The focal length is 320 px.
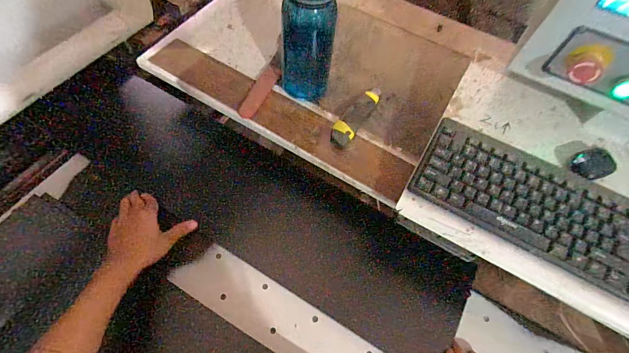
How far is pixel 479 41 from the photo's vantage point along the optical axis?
667mm

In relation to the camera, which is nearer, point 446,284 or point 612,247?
point 612,247

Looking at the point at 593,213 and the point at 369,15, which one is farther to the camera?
the point at 369,15

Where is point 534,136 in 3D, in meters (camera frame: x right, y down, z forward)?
(0.349, -0.064, 0.509)

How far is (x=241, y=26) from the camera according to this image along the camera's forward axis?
680 millimetres

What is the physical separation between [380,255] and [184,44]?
1.816 ft

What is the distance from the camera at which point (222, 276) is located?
0.549 m

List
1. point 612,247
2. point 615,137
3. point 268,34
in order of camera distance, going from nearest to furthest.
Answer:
point 612,247
point 615,137
point 268,34

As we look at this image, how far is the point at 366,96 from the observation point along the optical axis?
598mm

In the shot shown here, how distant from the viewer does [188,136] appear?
636 mm

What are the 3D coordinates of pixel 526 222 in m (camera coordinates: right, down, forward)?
(0.291, 0.063, 0.440)

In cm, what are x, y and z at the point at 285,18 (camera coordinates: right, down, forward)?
(-4.5, -24.2, 49.1)

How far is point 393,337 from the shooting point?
0.516 meters

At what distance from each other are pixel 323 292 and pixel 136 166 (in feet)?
1.396

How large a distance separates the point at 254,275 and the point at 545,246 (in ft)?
1.458

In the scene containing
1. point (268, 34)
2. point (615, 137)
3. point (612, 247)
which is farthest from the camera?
point (268, 34)

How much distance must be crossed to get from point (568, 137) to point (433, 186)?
0.832 ft

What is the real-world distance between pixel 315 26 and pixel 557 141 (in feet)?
1.381

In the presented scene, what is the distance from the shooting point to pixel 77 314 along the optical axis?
387 mm

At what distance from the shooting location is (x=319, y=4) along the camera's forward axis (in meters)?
0.471

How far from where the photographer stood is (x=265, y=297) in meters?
0.542

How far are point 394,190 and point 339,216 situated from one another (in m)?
0.123

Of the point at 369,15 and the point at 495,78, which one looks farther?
the point at 369,15
